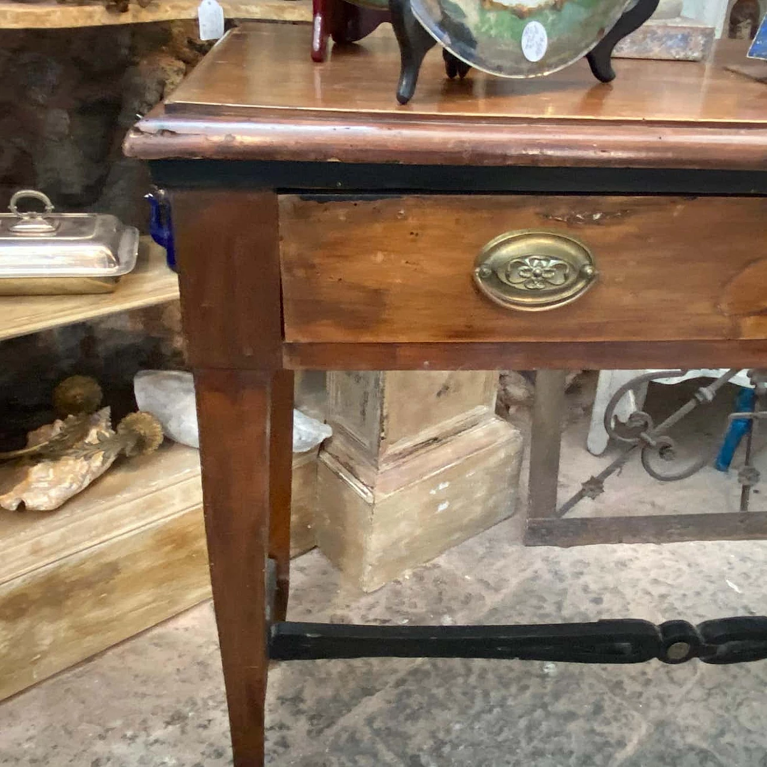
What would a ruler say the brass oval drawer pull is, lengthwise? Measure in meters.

0.087

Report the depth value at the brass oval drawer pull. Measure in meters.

0.841

